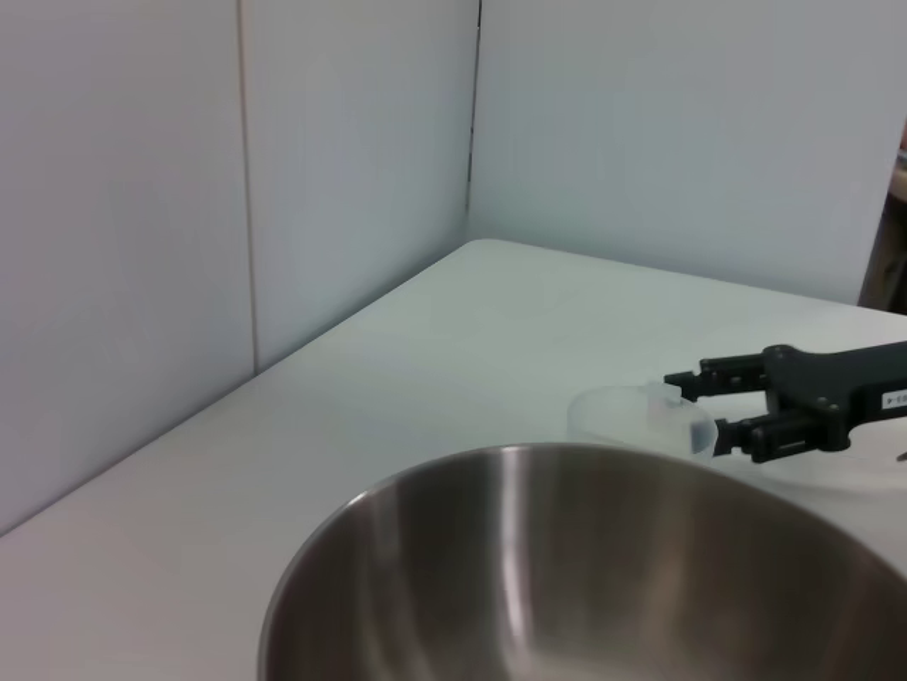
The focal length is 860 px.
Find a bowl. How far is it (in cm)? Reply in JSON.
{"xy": [567, 569], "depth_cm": 37.1}
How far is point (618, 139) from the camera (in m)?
0.836
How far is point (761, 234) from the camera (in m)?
0.809
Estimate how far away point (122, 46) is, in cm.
44.4
